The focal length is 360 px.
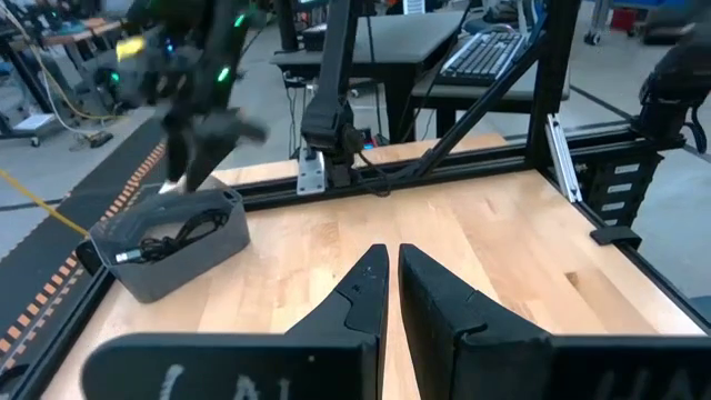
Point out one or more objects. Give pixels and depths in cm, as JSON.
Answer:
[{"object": "grey bin", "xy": [206, 239], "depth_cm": 51.3}]

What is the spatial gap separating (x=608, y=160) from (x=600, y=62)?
378.3cm

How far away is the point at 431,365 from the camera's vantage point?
0.075m

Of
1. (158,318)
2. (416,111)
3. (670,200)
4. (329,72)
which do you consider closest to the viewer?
(158,318)

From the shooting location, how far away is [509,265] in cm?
47.8

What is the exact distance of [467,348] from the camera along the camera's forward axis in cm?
5.6

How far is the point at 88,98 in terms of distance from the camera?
3.837m

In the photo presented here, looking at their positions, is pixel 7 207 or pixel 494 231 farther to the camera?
pixel 7 207

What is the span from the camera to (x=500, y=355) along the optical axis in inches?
1.80

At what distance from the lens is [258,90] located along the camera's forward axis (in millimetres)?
4027

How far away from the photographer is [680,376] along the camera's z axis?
35mm

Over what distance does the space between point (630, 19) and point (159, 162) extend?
525.2 centimetres

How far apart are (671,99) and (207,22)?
74.0 cm

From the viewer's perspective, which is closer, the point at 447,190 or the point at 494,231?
the point at 494,231

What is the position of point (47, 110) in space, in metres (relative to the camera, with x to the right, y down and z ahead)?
(-3.245, -0.965, 3.707)

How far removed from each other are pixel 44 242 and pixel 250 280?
2.327m

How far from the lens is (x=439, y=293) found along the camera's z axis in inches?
2.88

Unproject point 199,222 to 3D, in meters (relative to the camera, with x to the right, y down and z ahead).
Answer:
(-0.251, 0.031, 0.565)
